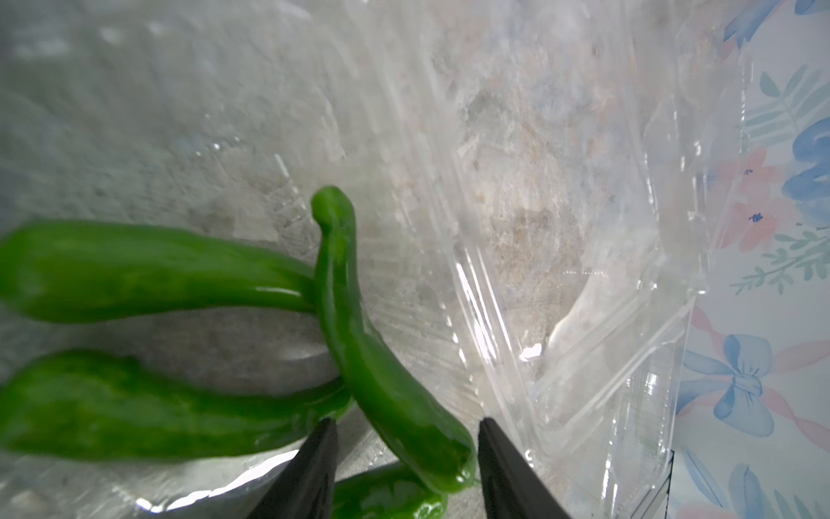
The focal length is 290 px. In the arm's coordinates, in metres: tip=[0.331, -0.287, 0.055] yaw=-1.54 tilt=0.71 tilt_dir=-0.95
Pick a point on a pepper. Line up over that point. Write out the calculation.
Pepper: at (359, 341)
Where the gripper would land: (409, 428)
Gap right in the image ≈ -0.015 m
Gap up in the image ≈ 0.029 m
Image right, in the arm's axes = (cos(yaw), sin(yaw)) = (cos(-1.54), sin(-1.54)) = (0.031, -1.000)
Image up, in the arm's axes = (-sin(yaw), cos(yaw)) = (1.000, 0.031)
Move = gap right · image right + gap up · image up = -0.015 · (0.031, -1.000) + 0.029 · (1.000, 0.031) = (0.029, 0.016) m
Goal = tip + move = (0.331, -0.287) + (0.029, 0.016) = (0.360, -0.271) m
Distance to move = √(0.029² + 0.016²) = 0.033 m
Lined up before moving (within 0.02 m)? 0.033 ≥ 0.02, so no
